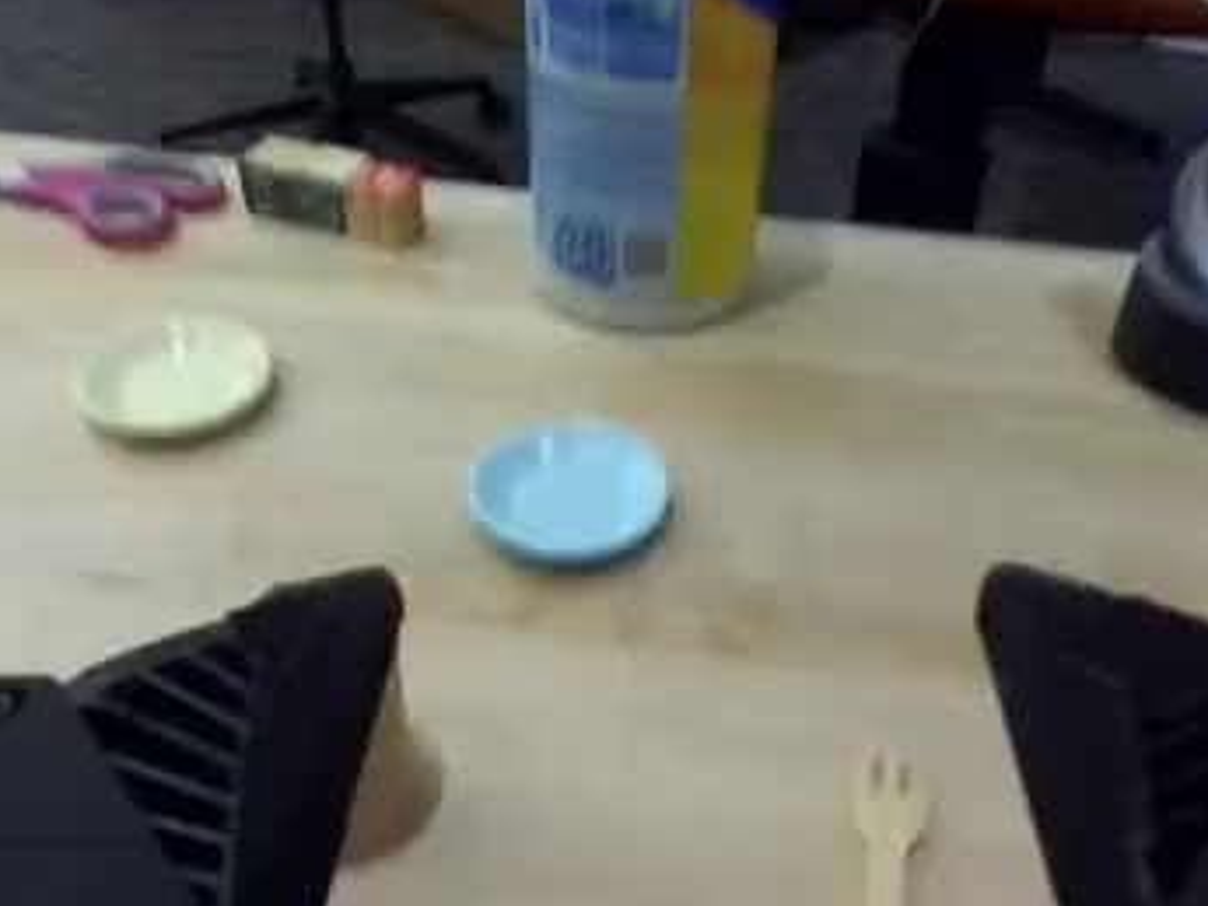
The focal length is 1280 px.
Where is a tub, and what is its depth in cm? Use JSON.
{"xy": [653, 99], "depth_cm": 51.1}
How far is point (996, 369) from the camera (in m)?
0.591
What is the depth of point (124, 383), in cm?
54.1
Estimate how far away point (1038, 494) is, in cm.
52.8
